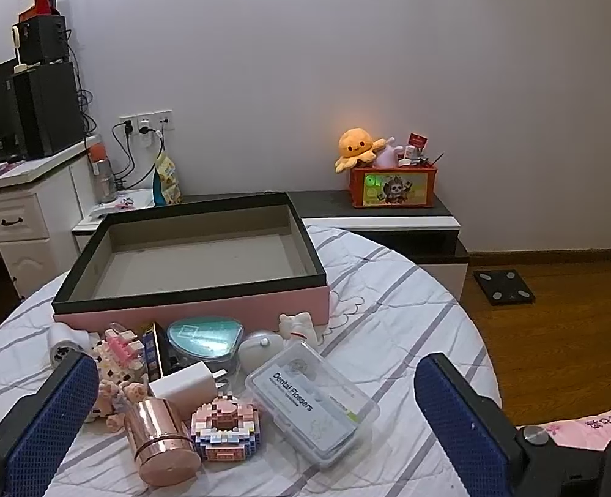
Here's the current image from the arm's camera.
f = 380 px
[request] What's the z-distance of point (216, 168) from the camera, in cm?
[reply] 157.2 cm
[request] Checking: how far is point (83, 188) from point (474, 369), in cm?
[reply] 153.9 cm
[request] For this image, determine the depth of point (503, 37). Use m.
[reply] 1.302 m
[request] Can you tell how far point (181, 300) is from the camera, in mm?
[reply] 338 mm
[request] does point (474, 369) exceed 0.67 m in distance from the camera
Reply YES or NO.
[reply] NO
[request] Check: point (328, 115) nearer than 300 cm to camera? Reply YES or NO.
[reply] YES
